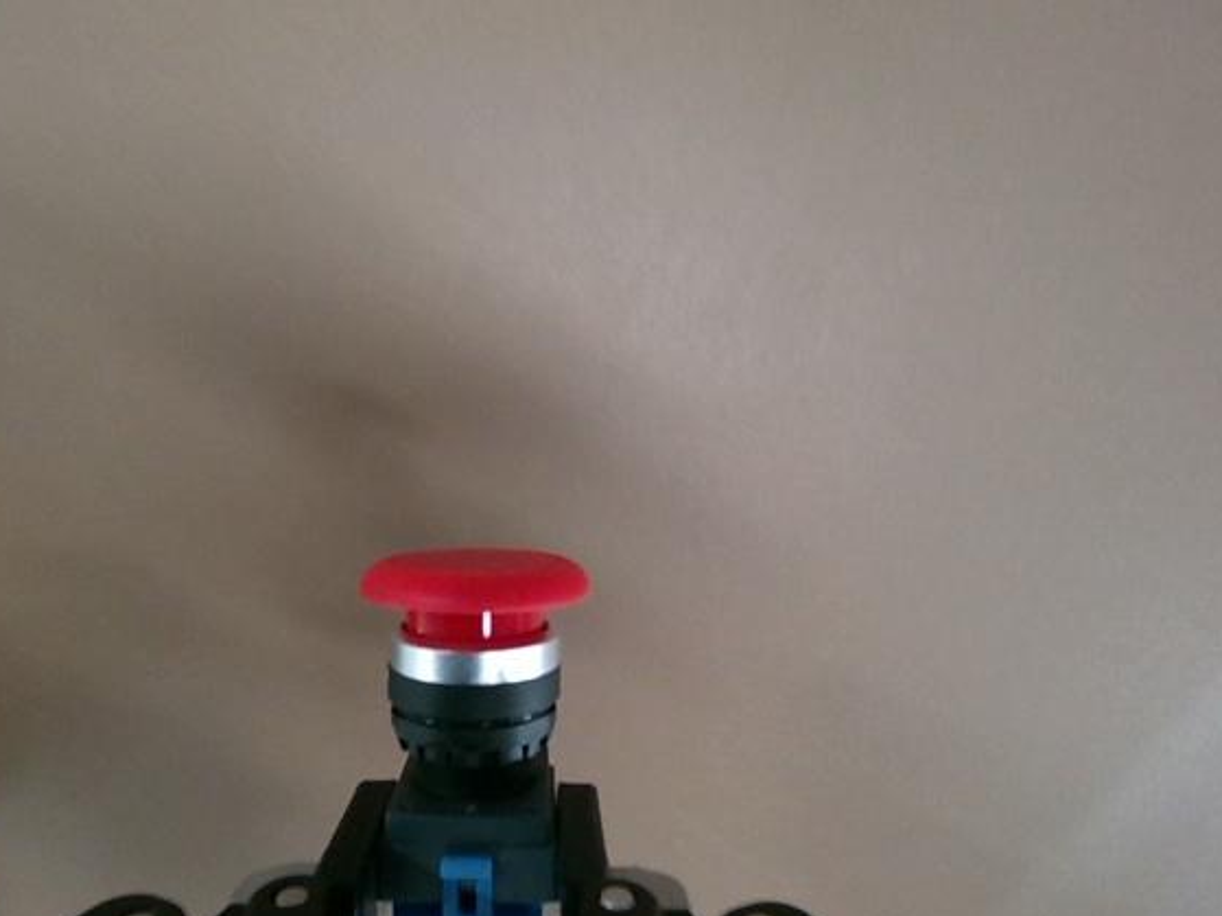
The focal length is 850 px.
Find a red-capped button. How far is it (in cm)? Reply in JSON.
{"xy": [466, 595], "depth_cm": 13.6}
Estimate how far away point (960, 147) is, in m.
0.274
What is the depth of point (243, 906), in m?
0.120
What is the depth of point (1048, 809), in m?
0.339
